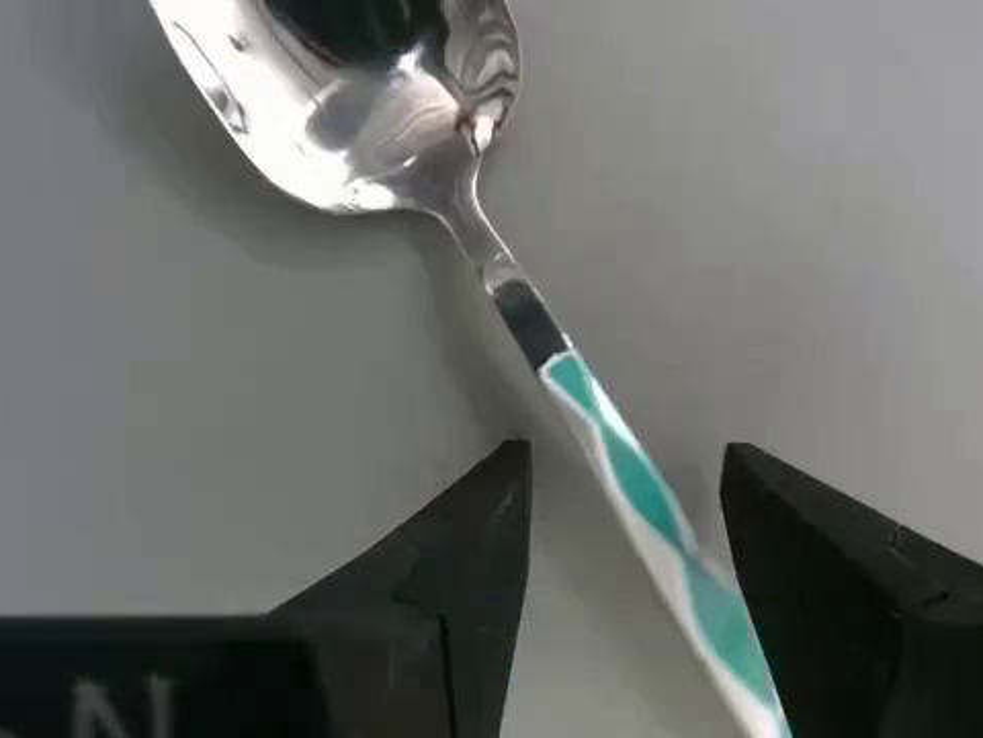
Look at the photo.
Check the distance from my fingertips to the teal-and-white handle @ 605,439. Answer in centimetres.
1.4
